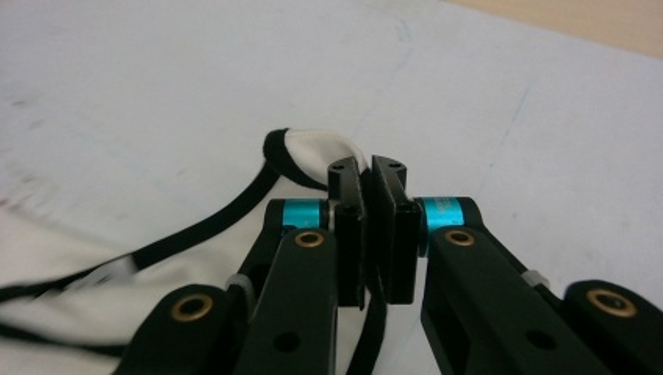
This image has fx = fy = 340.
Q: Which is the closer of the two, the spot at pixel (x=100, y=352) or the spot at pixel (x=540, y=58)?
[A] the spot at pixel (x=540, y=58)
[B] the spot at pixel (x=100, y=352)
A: [B] the spot at pixel (x=100, y=352)
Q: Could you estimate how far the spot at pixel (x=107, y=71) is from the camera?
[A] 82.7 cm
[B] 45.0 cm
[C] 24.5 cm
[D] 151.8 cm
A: [C] 24.5 cm
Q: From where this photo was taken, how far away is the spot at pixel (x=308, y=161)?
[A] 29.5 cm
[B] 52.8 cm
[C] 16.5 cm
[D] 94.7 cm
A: [C] 16.5 cm
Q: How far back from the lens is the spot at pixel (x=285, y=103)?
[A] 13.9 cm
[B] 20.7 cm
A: [B] 20.7 cm
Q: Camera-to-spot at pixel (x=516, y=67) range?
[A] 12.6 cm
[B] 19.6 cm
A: [B] 19.6 cm
